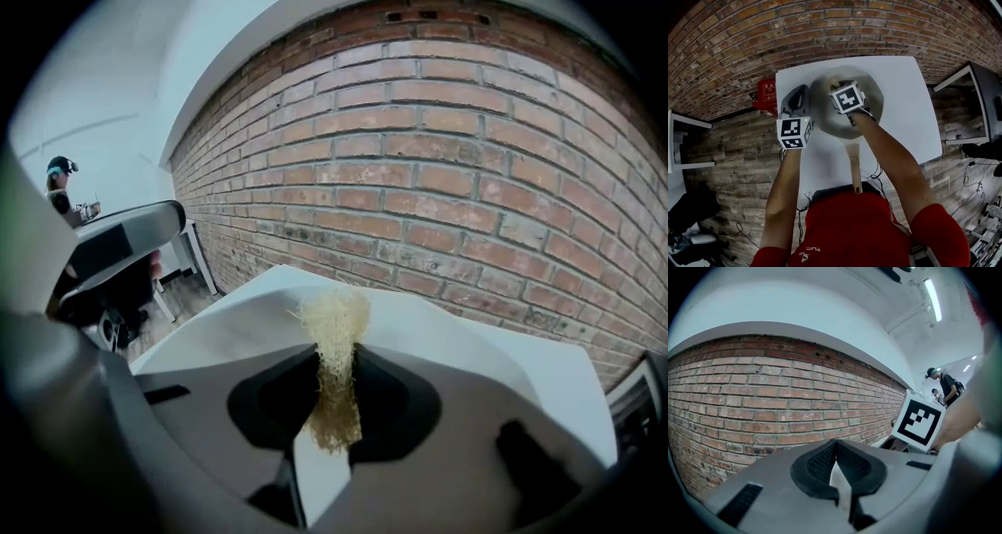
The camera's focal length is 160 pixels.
Q1. How far off is the scrubber seen at (332, 313) from whoever took this picture? In inches, please.
A1. The depth is 3.9 inches.

Q2. From where the camera stands, is the spot at (425, 172) or the spot at (419, 219) closer?
A2. I'd say the spot at (425, 172).

Q3. Check whether the distance from the camera to the spot at (368, 146) is below 7 inches.
A3. no

